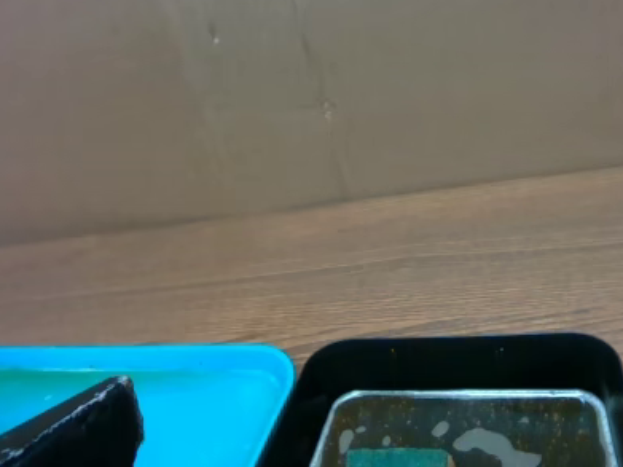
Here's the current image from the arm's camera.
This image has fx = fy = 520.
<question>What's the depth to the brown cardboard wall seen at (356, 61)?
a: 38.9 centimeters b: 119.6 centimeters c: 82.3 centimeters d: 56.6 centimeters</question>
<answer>d: 56.6 centimeters</answer>
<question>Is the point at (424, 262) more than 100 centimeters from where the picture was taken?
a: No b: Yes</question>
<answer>a: No</answer>
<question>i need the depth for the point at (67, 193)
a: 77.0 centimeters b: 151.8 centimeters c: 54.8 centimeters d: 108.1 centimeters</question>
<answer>a: 77.0 centimeters</answer>
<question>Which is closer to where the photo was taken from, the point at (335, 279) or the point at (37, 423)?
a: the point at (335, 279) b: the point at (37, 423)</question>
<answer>b: the point at (37, 423)</answer>
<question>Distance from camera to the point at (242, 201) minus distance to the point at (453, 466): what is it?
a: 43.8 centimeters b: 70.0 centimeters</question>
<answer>a: 43.8 centimeters</answer>
